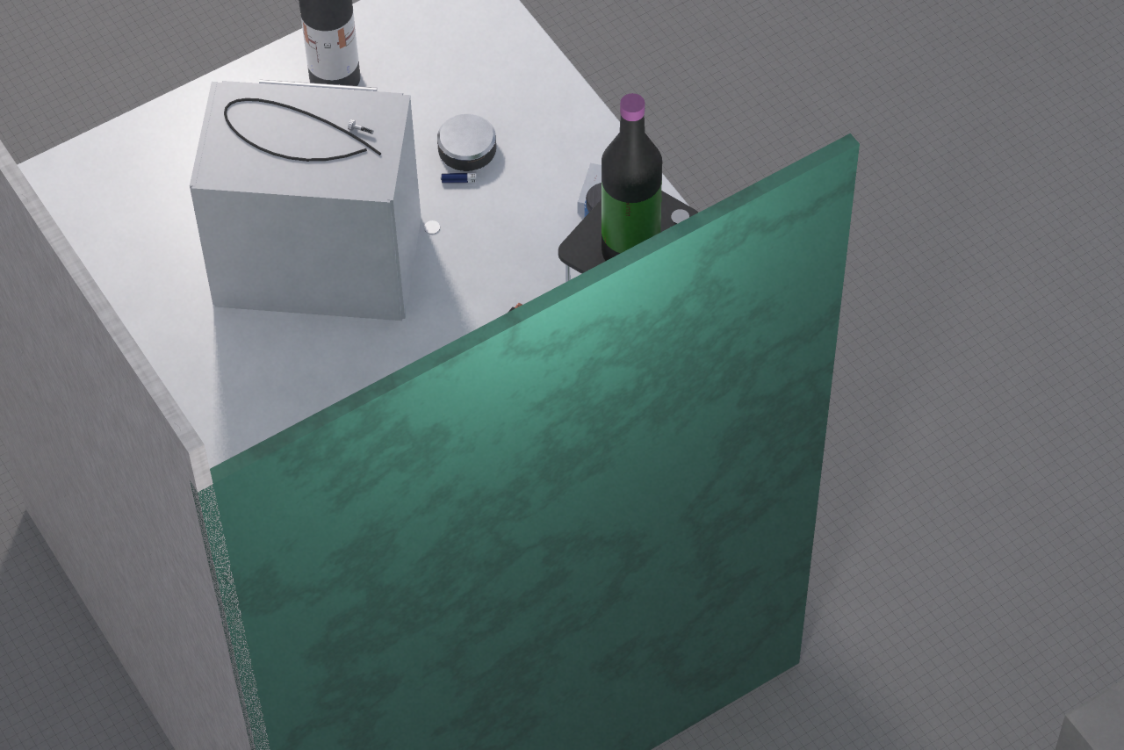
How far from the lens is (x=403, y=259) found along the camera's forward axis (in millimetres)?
4003

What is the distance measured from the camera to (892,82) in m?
5.403

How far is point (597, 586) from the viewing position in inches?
161.53

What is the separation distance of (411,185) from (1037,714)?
142.0cm

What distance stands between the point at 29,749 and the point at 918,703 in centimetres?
143.0

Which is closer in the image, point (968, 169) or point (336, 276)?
point (336, 276)

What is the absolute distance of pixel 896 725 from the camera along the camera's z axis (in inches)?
183.86

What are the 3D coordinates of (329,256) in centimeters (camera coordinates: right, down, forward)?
(-31.6, -16.2, 395.8)

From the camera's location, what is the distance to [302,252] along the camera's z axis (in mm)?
3958

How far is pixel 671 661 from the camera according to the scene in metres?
4.441

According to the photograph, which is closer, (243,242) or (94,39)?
(243,242)

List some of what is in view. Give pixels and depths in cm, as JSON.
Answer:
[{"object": "bottle", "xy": [630, 183], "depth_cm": 360.3}, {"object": "can", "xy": [466, 142], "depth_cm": 420.0}]

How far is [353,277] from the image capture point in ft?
13.105

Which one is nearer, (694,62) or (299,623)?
(299,623)

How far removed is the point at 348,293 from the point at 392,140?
250 mm

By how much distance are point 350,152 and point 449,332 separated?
0.318m

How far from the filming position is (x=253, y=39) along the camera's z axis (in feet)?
17.977

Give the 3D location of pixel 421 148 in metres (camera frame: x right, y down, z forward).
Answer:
(-0.204, -0.329, 4.240)
